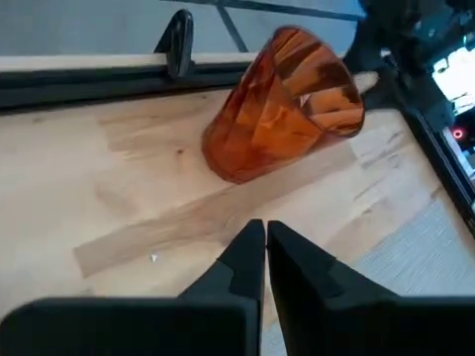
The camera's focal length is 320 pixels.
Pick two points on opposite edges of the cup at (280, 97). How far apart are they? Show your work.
Physical size ≈ 13.0 cm
Endpoints: (203, 132), (345, 68)
Size in pixels = √((345 - 203)² + (132 - 68)²) = 156 px
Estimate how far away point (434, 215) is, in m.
0.491
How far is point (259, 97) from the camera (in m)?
0.222
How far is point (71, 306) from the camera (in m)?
0.034
